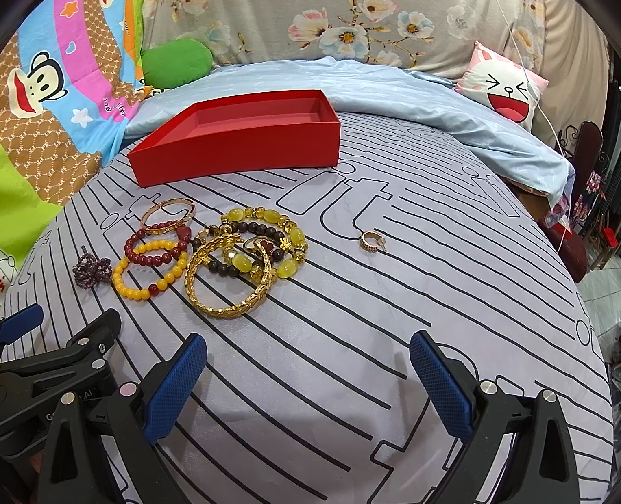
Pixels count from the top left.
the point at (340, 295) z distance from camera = 15.0 centimetres.
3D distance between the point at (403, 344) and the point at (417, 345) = 2.6 centimetres.
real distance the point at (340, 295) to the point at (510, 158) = 54.3 centimetres.
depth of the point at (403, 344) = 12.6 centimetres.
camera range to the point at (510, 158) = 39.7 centimetres.
